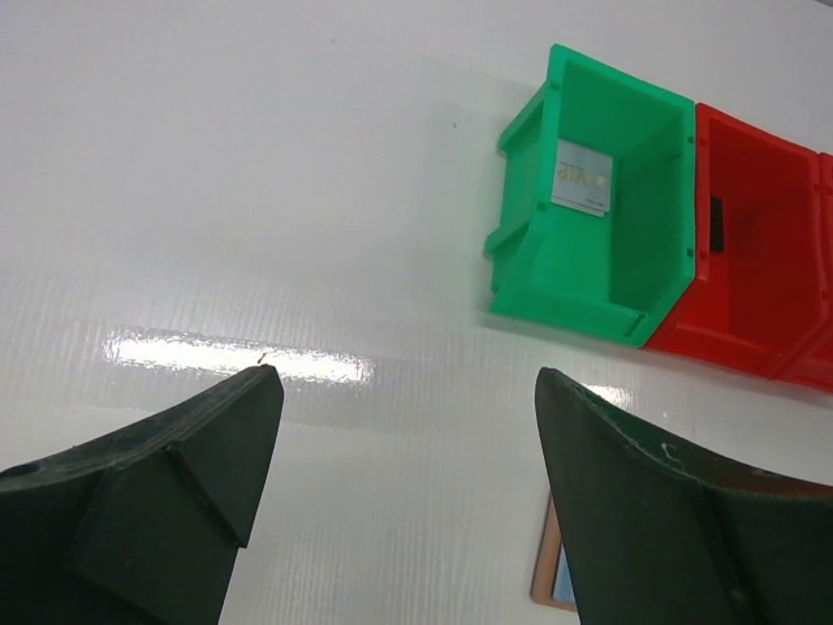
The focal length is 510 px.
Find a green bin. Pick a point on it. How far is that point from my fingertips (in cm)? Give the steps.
Where the fingertips would meet: pixel (404, 367), depth ≈ 15.0 cm
Green bin: pixel (591, 246), depth ≈ 40.6 cm
Forward = object depth - fingertip depth = 40.6 - 15.0 = 25.6 cm
Right of the fingertips ≈ 14.2 cm
Down from the fingertips ≈ -6.8 cm
Distance = √(forward² + right² + down²) = √(25.6² + 14.2² + (-6.8)²) = 30.1 cm
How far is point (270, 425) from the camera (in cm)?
13.8
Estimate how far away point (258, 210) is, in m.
0.34
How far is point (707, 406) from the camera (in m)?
0.40
